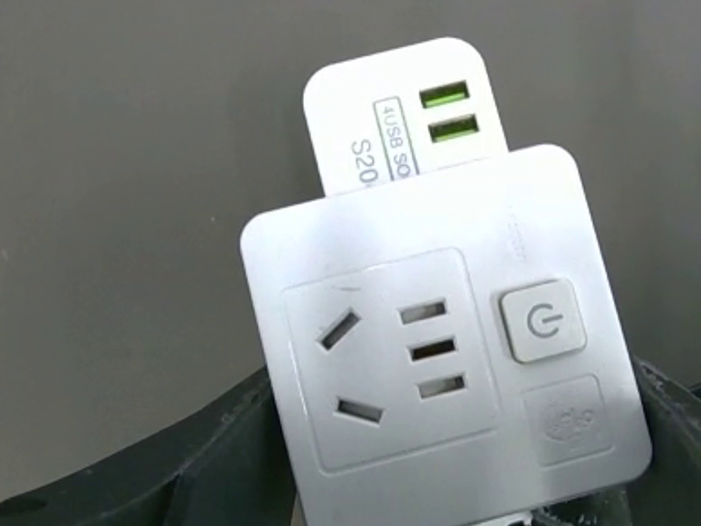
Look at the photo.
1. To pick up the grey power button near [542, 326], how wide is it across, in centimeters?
About 1.3 cm
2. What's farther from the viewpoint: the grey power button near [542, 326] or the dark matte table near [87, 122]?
The dark matte table
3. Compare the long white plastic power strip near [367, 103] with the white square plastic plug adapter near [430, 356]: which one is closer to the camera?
The white square plastic plug adapter
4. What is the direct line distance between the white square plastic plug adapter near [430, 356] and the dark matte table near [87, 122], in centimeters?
About 14.2 cm
